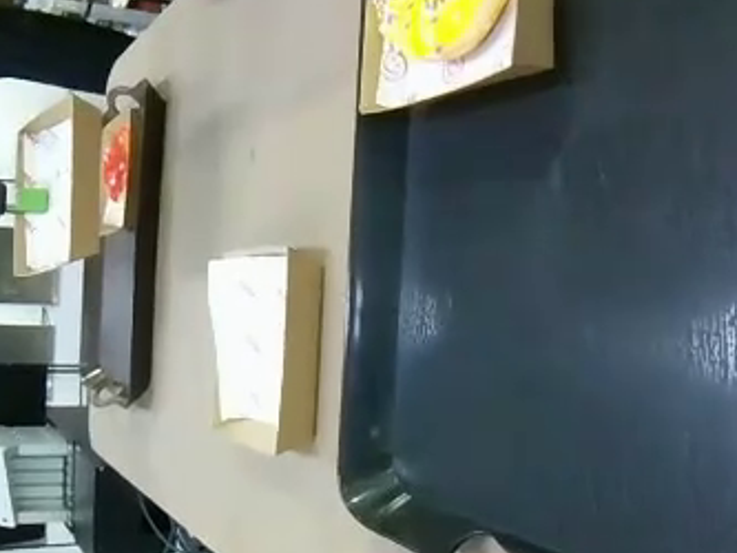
Input: Guess how far the surface at (x=344, y=454) is from the lens. Answer in a sentence.
Output: The distance from the camera to the surface at (x=344, y=454) is 45.9 cm.
Input: The surface at (x=616, y=419) and the surface at (x=596, y=485): distance? Reply in plain English.
Output: Straight-line distance, the surface at (x=616, y=419) to the surface at (x=596, y=485): 3.1 cm.
Input: Let me know the depth of the surface at (x=638, y=485). Tell me briefly.
Output: The depth at the surface at (x=638, y=485) is 30.7 cm.
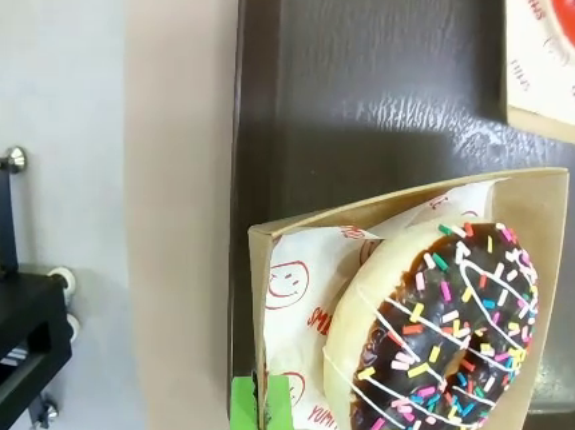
Input: Guess how far the surface at (x=14, y=63) is from the lens. Answer in a sentence.
Output: The distance from the camera to the surface at (x=14, y=63) is 107.3 cm.
Input: The donut at (x=440, y=338) and the surface at (x=480, y=130): distance? Reply in plain English.
Output: Straight-line distance, the donut at (x=440, y=338) to the surface at (x=480, y=130): 14.4 cm.
Input: Let me know the depth of the surface at (x=197, y=108). Tell me briefly.
Output: The depth at the surface at (x=197, y=108) is 26.3 cm.
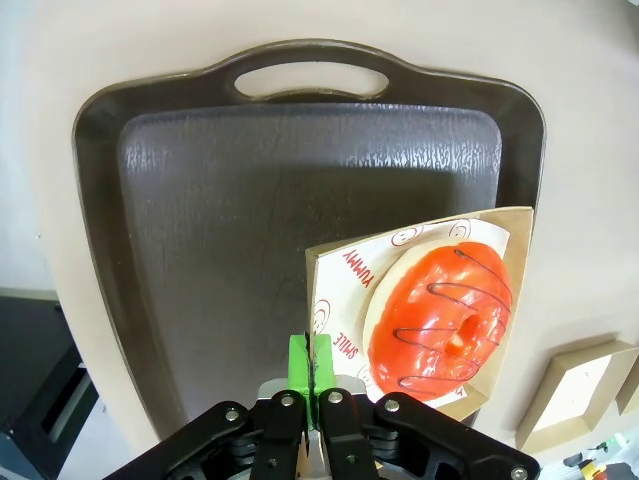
Input: Guess how far the red donut at (x=440, y=314) is from the lens. Answer in a sentence.
Output: The distance from the camera to the red donut at (x=440, y=314) is 16.1 cm.
Input: The surface at (x=26, y=260) and the red donut at (x=440, y=314): distance? Reply in plain English.
Output: Straight-line distance, the surface at (x=26, y=260) to the red donut at (x=440, y=314): 151.7 cm.
Input: Let me know the depth of the surface at (x=474, y=46). Tell me briefly.
Output: The depth at the surface at (x=474, y=46) is 18.9 cm.
